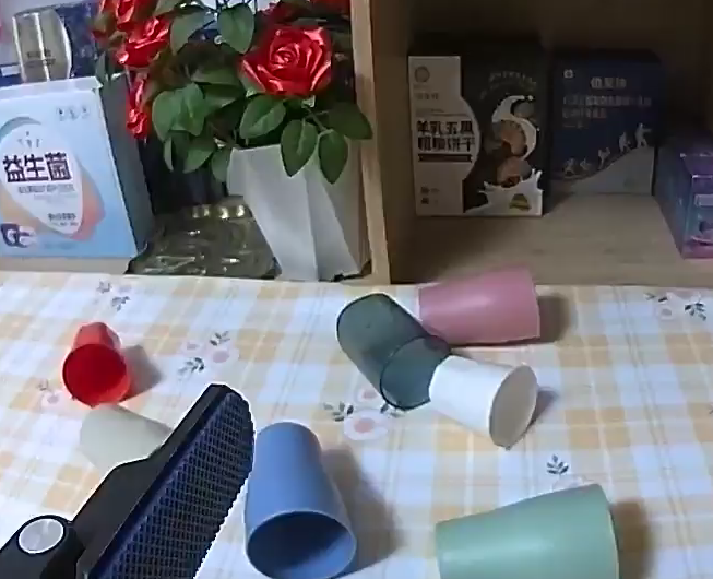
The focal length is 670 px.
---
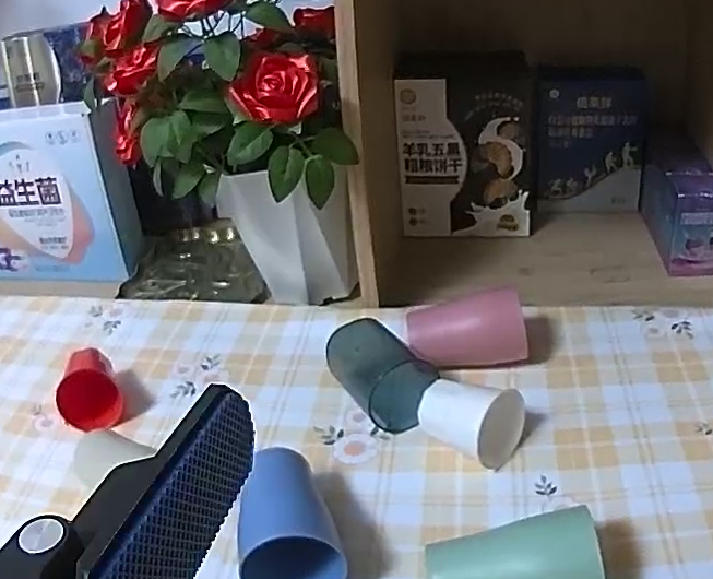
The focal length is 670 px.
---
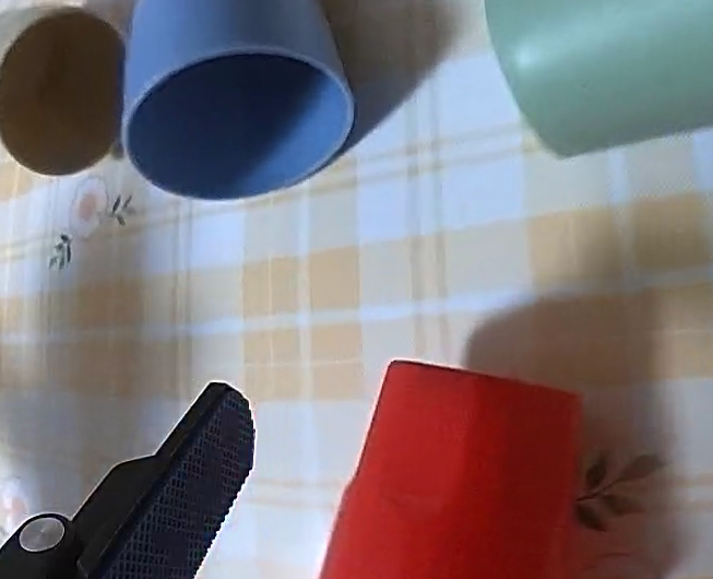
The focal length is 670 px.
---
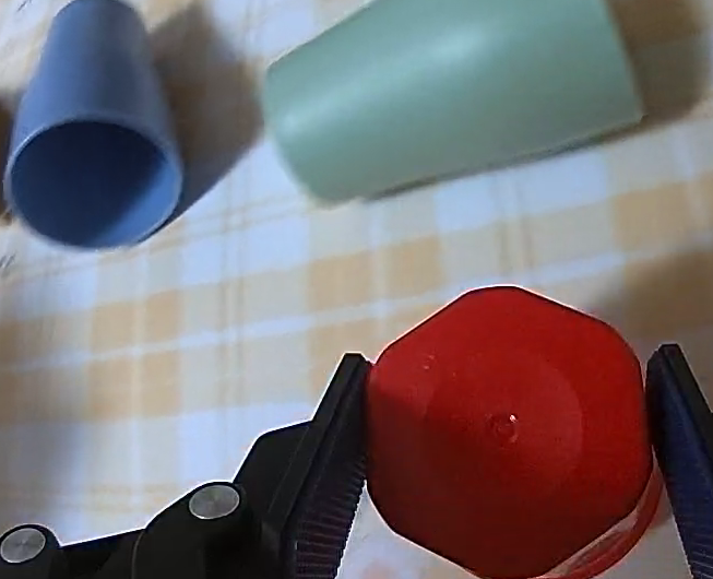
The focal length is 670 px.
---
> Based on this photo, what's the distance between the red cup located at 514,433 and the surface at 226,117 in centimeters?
Estimated: 22.3 centimetres.
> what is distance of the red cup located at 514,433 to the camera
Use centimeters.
About 9.6 centimetres from the camera.
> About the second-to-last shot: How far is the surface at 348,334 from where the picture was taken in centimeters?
I'd estimate 21.4 centimetres.
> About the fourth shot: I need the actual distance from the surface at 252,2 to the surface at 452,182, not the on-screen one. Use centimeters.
That's roughly 15.3 centimetres.
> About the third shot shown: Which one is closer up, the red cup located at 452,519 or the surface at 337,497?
The red cup located at 452,519, by the look of it.
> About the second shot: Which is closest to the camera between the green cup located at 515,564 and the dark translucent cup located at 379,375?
Looks like the green cup.
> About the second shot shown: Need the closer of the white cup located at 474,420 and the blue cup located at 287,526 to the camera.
The blue cup is nearer the lens.
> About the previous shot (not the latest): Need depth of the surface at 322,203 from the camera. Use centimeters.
Its depth is about 22.5 centimetres.
